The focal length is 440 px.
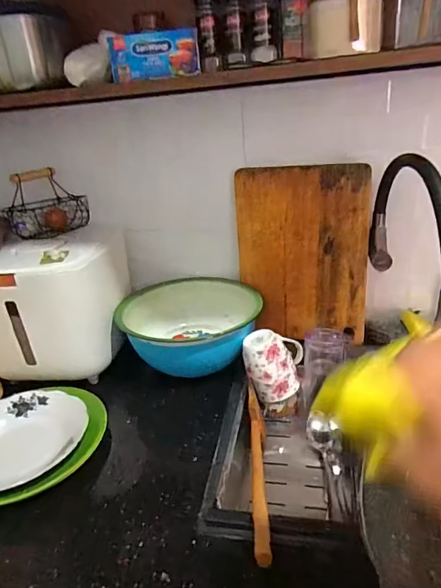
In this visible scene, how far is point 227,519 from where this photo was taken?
0.539 m

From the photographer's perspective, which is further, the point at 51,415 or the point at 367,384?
the point at 51,415

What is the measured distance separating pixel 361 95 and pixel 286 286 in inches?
14.65

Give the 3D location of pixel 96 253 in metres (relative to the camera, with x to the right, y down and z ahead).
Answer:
(-0.218, -0.071, 0.765)

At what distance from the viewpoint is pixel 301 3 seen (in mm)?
648

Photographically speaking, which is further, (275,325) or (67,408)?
(275,325)

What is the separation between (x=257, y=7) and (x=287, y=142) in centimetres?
22.5

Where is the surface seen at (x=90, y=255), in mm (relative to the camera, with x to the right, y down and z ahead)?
(-225, -66, 755)

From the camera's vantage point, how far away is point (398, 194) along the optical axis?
0.834m

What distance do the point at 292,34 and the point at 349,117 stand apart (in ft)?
0.612

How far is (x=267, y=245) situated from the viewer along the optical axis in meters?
0.854

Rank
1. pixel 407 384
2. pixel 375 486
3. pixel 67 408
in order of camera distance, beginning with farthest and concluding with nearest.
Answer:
pixel 67 408, pixel 375 486, pixel 407 384

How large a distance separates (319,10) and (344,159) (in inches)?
10.97

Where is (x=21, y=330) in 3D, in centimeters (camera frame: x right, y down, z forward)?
(-34.3, 6.2, 75.1)

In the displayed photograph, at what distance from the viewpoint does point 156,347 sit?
2.475 feet

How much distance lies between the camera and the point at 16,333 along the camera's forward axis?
75.3cm

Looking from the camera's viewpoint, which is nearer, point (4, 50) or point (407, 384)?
point (407, 384)

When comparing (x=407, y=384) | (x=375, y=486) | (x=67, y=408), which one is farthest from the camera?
(x=67, y=408)

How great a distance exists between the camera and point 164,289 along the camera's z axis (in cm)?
85.9

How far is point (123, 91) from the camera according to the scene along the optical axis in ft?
2.208

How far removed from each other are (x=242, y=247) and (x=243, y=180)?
13.0 centimetres

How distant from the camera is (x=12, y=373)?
80.2 cm

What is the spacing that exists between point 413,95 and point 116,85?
492 mm
